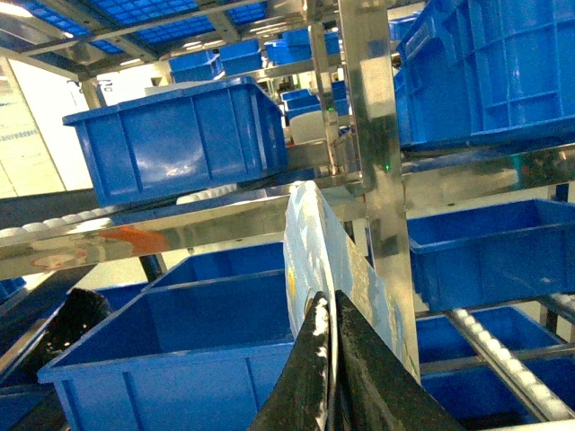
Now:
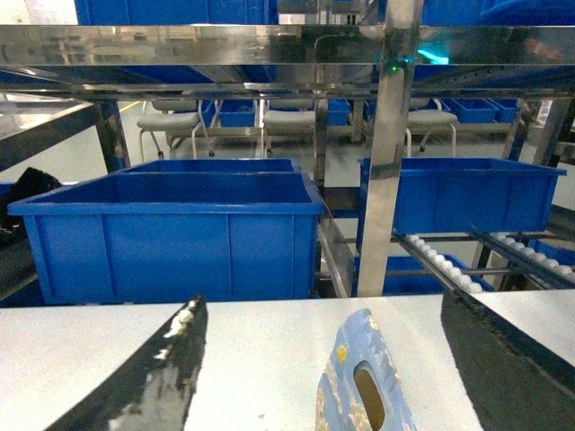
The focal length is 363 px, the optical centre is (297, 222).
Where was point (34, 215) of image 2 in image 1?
[62, 380]
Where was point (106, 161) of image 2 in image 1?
[144, 264]
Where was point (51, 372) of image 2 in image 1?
out of view
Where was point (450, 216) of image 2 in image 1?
[499, 284]
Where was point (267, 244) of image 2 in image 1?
hidden
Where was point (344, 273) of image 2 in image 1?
hidden
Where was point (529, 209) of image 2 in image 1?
out of view
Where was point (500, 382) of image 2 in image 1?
on the gripper
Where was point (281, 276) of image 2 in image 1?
hidden
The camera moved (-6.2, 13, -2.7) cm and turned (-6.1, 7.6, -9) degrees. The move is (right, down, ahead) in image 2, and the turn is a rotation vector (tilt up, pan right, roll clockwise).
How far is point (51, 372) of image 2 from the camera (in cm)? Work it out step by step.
Match in image 1: out of view, so can't triangulate
Depth by eye: about 41.0 cm
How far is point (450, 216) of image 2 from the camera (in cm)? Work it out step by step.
Match in image 1: (499, 284)
Lens distortion: small
Without the rotation = (499, 284) rotated by (6.1, -7.6, 9) degrees = (429, 267)
Shift in y = 267 - 216 = 51 px
Pixels from centre = 267 - 222 = 45 px
Depth = (focal length * move down - pixels from centre * move ahead) / shift = (363 * 13 - 45 * (-2.7)) / 51 = (4719 - (-121.5)) / 51 = 4840.5 / 51 = 94.9 cm
